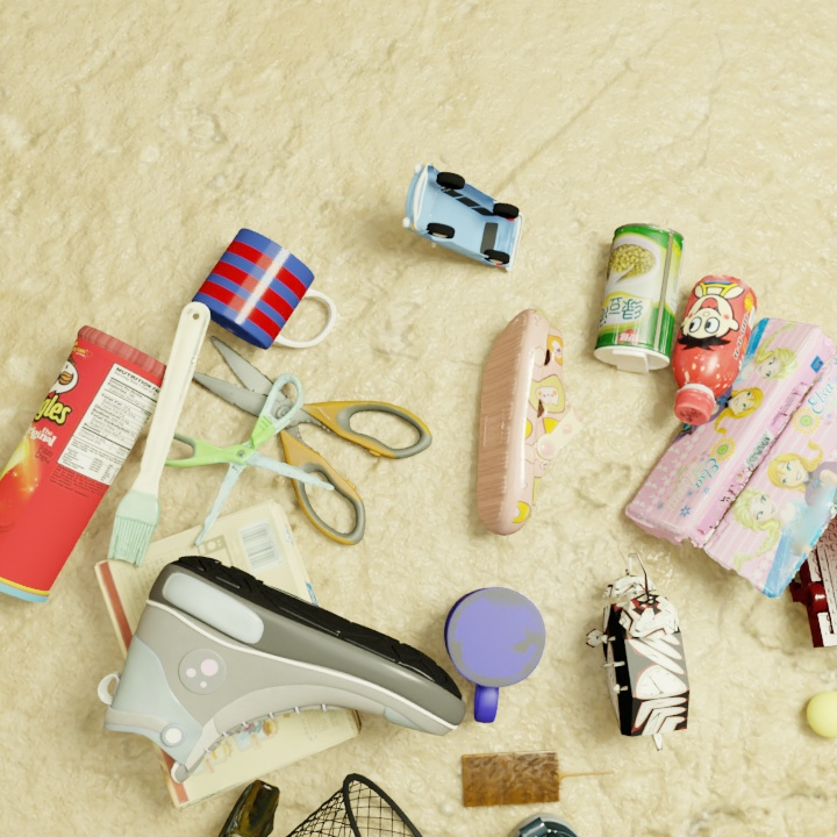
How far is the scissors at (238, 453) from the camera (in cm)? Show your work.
Edge pixels: (165, 463), (303, 403)
Physical size parallel to the image plane ≈ 12.6 cm
Size in pixels = √((303 − 165)² + (463 − 403)²) = 150 px
Focal length ≈ 1070 px
Distance from the camera = focal length × physical size / size in pixels = 1070 × 12.6 / 150 = 89.9 cm
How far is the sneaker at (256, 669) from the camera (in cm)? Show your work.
Edge pixels: (150, 591), (457, 727)
Physical size parallel to the image plane ≈ 25.6 cm
Size in pixels = √((457 − 150)² + (727 − 591)²) = 336 px
Distance from the camera = focal length × physical size / size in pixels = 1070 × 25.6 / 336 = 81.5 cm
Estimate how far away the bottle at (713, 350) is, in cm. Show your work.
Edge pixels: (733, 276), (686, 424)
Physical size parallel to the image plane ≈ 13.7 cm
Size in pixels = √((733 − 686)² + (424 − 276)²) = 155 px
Distance from the camera = focal length × physical size / size in pixels = 1070 × 13.7 / 155 = 94.6 cm
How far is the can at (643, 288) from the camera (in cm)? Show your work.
Edge pixels: (648, 224), (628, 371)
Physical size parallel to the image plane ≈ 13.3 cm
Size in pixels = √((648 − 628)² + (371 − 224)²) = 148 px
Distance from the camera = focal length × physical size / size in pixels = 1070 × 13.3 / 148 = 96.2 cm
